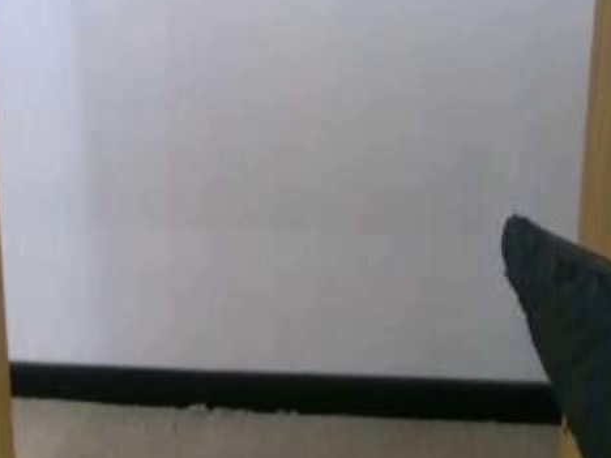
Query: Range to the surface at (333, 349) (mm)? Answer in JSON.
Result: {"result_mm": 950}
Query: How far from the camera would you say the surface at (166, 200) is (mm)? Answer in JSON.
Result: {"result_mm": 926}
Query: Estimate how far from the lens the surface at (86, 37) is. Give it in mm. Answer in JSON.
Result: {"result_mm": 895}
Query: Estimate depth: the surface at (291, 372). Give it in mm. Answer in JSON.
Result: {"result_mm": 957}
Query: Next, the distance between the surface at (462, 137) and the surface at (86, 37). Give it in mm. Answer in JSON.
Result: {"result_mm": 540}
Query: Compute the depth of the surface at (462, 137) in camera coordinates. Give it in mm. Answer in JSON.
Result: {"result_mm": 904}
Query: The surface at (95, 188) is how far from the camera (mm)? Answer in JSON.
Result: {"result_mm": 926}
